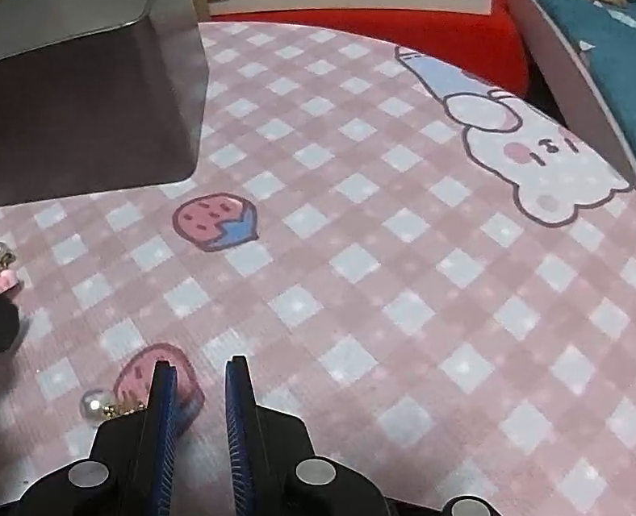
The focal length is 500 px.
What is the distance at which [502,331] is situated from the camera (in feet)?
0.464

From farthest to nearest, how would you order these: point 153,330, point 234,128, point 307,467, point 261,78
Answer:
point 261,78
point 234,128
point 153,330
point 307,467

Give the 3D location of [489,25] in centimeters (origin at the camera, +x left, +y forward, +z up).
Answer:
(-43.6, 105.1, 53.6)

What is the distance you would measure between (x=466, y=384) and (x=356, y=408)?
31 mm

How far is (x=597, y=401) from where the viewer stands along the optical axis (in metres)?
0.125

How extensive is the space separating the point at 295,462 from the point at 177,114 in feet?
0.434

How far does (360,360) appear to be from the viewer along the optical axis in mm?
138

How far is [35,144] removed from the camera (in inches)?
6.48

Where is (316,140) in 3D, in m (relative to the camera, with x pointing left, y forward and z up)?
(-0.001, 0.200, 0.047)

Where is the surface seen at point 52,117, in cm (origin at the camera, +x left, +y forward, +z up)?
(9.3, 15.7, 5.2)

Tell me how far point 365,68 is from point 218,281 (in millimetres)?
139

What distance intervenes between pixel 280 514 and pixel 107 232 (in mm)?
135

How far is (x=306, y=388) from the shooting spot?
0.437 feet

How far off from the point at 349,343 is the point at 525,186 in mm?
95

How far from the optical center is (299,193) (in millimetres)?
181

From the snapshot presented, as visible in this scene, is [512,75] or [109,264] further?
[512,75]

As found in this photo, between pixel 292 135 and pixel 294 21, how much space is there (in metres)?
1.029

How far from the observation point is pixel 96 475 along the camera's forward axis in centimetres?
6.9

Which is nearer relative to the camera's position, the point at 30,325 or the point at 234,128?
the point at 30,325

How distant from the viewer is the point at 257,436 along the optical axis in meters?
0.089

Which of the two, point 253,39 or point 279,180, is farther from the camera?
point 253,39

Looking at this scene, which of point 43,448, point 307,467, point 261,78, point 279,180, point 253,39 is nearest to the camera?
point 307,467

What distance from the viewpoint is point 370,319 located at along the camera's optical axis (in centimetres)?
14.6
